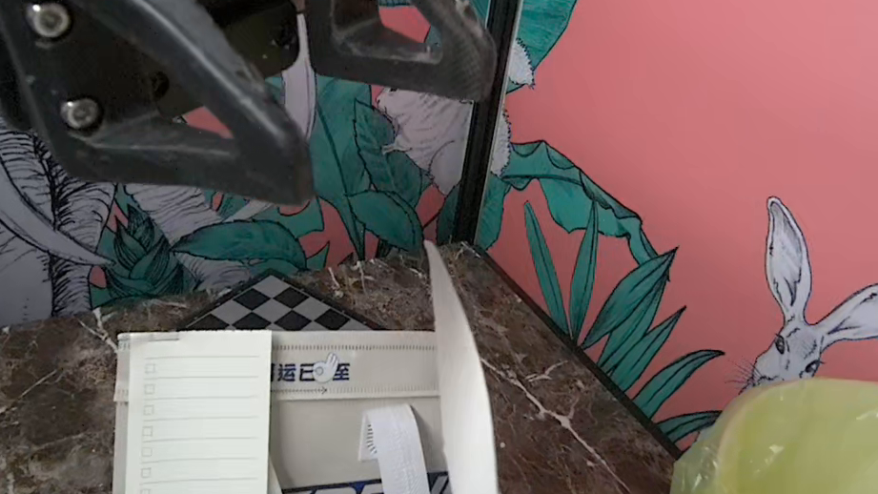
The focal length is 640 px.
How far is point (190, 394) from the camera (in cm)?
33.8
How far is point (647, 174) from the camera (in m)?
0.757
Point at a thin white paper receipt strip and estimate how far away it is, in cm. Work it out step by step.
Location: (198, 449)
Edges: (124, 467), (266, 471)
Size in the image = √((266 - 124)² + (471 - 467)²) = 142 px
True size ≈ 7.1 cm
Depth = focal length · true size / size in the image = 640 · 7.1 / 142 = 32.0 cm
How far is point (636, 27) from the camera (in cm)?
75.5
